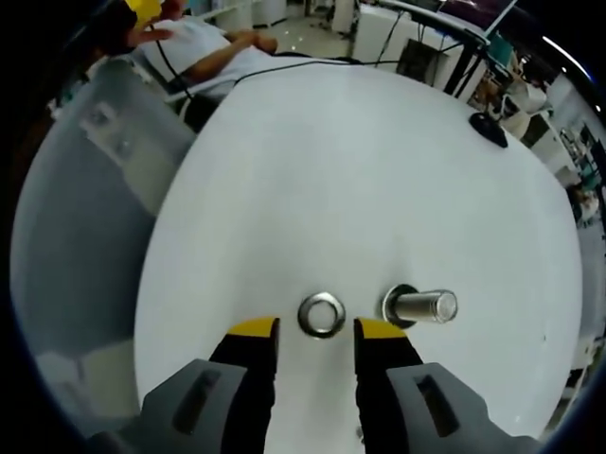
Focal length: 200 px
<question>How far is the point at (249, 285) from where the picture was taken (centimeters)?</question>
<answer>14.5</answer>
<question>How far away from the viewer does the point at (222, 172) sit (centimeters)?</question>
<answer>17.9</answer>
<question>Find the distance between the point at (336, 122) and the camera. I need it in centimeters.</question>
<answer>20.6</answer>
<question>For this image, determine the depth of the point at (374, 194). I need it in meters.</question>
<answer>0.175</answer>
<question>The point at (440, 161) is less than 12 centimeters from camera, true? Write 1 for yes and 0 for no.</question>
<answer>0</answer>
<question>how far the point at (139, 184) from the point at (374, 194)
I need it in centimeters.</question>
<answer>25.1</answer>
